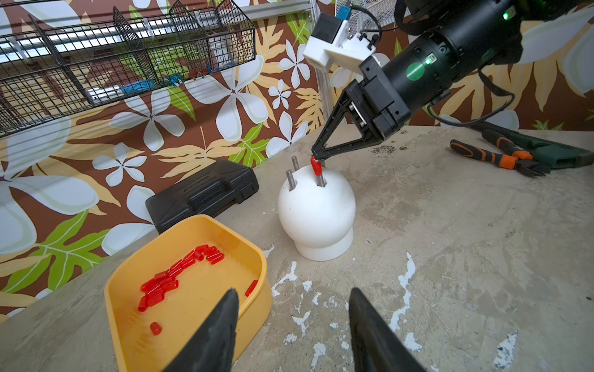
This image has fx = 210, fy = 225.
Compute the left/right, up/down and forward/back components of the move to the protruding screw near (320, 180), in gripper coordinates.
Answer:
3.4 cm to the right, 3.4 cm down, 18.4 cm forward.
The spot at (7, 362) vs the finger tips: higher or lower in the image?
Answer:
Lower.
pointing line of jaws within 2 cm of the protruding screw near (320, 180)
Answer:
No.
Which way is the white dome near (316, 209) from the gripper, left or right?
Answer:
right
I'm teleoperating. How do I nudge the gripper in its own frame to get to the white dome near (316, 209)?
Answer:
2.8 cm to the right, 6.3 cm down, 16.4 cm forward.
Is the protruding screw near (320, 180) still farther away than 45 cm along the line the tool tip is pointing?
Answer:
No.
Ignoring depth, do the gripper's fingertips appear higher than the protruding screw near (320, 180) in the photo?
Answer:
No.
